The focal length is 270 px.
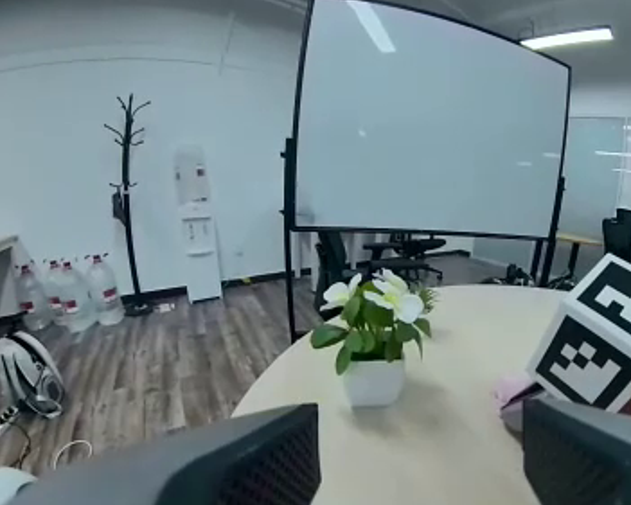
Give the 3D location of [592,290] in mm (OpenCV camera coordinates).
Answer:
(146, 19, 95)

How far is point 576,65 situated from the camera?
2.108 meters

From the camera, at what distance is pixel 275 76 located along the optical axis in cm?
261.9

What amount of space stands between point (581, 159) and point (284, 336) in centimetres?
393.6

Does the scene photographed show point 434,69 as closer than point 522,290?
No

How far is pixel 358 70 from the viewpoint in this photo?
2.881 ft

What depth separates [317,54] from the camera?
0.876 metres

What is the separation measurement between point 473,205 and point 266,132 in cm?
229.6

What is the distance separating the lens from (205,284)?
8.202 ft

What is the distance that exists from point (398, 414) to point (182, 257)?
2558 mm

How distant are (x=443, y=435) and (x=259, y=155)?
283.0 cm

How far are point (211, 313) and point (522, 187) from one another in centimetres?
229.9

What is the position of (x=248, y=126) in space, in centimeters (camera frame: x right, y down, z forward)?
(-68.1, -118.5, 262.8)

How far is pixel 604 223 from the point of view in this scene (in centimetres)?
175.7

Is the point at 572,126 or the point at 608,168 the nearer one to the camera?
the point at 608,168

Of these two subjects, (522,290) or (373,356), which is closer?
(373,356)

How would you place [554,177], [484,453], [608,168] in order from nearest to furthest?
1. [484,453]
2. [554,177]
3. [608,168]

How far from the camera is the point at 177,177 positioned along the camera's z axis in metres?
2.397

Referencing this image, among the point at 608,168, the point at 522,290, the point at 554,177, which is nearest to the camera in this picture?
the point at 522,290

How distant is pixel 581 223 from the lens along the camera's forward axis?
2302 mm

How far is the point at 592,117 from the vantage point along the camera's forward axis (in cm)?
204.5

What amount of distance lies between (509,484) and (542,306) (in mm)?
497

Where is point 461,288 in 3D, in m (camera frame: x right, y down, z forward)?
(0.364, 0.091, 0.617)
